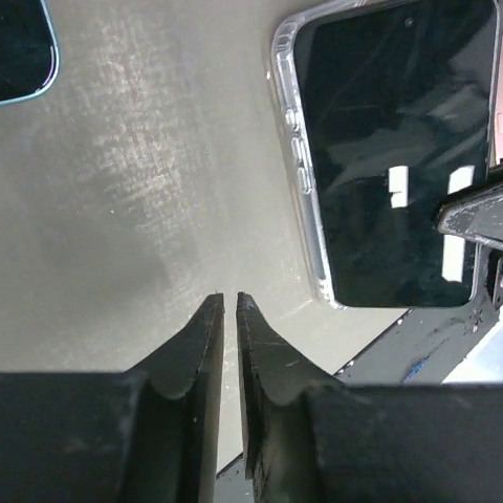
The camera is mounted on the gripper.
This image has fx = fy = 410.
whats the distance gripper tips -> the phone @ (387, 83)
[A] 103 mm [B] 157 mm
A
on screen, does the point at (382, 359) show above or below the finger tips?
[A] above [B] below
B
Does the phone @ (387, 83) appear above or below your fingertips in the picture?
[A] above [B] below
A
